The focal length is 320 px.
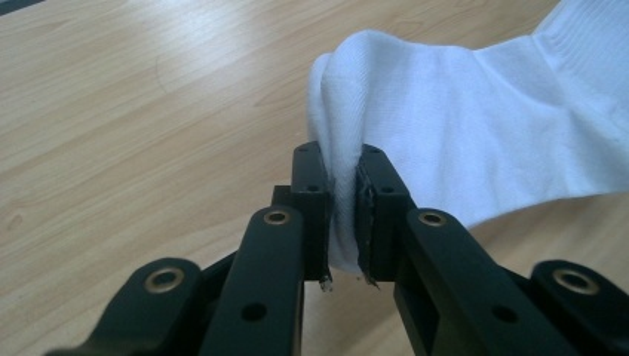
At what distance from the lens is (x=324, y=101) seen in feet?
0.369

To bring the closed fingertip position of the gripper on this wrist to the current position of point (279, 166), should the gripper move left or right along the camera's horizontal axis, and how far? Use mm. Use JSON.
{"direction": "left", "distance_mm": 26}

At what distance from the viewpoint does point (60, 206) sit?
18.7 cm

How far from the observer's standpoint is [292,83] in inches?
9.09

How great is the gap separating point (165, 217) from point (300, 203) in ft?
0.427

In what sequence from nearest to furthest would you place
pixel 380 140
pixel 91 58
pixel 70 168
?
pixel 380 140, pixel 70 168, pixel 91 58

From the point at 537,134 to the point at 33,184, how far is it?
0.292 meters

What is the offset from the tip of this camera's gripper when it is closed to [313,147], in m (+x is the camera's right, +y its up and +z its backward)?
(-0.005, 0.006, -0.004)

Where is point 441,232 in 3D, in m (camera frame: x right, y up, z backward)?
(0.028, -0.012, -0.071)

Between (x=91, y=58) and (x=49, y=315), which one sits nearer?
(x=49, y=315)

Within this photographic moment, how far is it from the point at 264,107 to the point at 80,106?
0.129m

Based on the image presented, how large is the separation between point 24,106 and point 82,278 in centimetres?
14.1

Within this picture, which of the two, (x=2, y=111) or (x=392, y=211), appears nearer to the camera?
(x=392, y=211)

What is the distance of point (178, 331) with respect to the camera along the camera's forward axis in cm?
5.1

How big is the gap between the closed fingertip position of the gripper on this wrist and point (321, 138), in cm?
1.2

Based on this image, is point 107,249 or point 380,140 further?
point 107,249

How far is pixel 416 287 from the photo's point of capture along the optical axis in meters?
0.076

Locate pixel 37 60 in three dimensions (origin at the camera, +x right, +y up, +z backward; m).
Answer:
(-0.211, 0.090, -0.244)

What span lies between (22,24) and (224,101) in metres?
0.195

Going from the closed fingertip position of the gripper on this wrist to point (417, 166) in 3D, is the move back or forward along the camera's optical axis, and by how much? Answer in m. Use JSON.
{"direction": "forward", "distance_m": 0.040}

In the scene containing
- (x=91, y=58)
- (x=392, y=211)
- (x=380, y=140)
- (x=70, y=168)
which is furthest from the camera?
(x=91, y=58)

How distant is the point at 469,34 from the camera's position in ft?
0.837

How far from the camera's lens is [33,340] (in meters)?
0.154

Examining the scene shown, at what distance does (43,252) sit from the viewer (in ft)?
0.571

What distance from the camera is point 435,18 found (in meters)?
0.265

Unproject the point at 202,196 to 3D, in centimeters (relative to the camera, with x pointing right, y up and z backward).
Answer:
(-6.6, -1.1, -18.9)

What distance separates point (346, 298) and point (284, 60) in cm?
17.4
